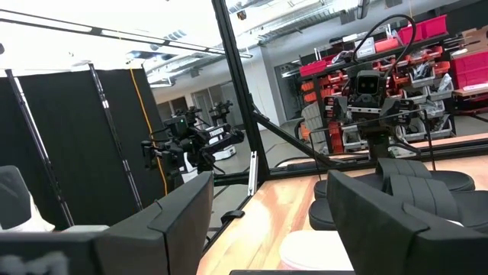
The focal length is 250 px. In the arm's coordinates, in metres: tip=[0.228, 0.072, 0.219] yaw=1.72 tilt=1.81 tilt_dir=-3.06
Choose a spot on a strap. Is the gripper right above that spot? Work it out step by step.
Strap: pixel (422, 192)
Where the gripper would land: below the image
Error right in the image ≈ 0.199 m
Error up in the image ≈ 0.207 m
Image right, in the arm's axes = (cos(yaw), sin(yaw)) = (cos(1.72), sin(1.72)) = (-0.149, 0.989)
Image up, in the arm's axes = (-sin(yaw), cos(yaw)) = (-0.989, -0.149)
Move = error right × image right + error up × image up = 0.199 × (-0.149, 0.989) + 0.207 × (-0.989, -0.149) = (-0.234, 0.166) m
New position = tip + move = (0.228, 0.072) + (-0.234, 0.166) = (-0.006, 0.238) m
Length of the move = √((-0.234)² + 0.166²) = 0.287 m
Lined up (within 0.02 m)? 0.287 ≥ 0.02, so no
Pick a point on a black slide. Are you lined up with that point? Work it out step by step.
Black slide: pixel (458, 180)
Where the gripper would land: below the image
Error right in the image ≈ 0.285 m
Error up in the image ≈ 0.253 m
Image right, in the arm's axes = (cos(yaw), sin(yaw)) = (cos(1.72), sin(1.72)) = (-0.149, 0.989)
Image up, in the arm's axes = (-sin(yaw), cos(yaw)) = (-0.989, -0.149)
Move = error right × image right + error up × image up = 0.285 × (-0.149, 0.989) + 0.253 × (-0.989, -0.149) = (-0.293, 0.244) m
New position = tip + move = (0.228, 0.072) + (-0.293, 0.244) = (-0.065, 0.316) m
Length of the move = √((-0.293)² + 0.244²) = 0.381 m
Lined up (within 0.02 m)? 0.381 ≥ 0.02, so no
